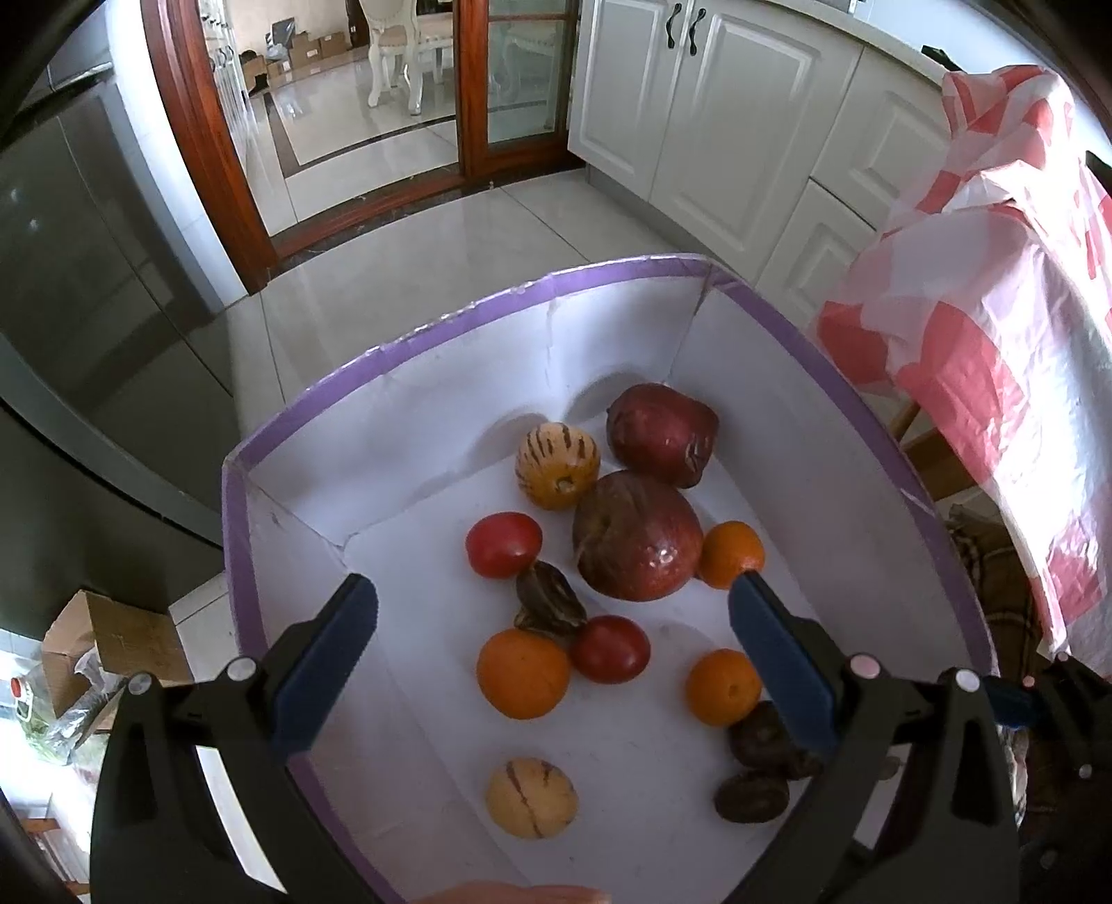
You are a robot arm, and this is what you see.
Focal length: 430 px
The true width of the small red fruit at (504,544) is 3.9 cm.
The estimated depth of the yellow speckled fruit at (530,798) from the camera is 15.1 cm.
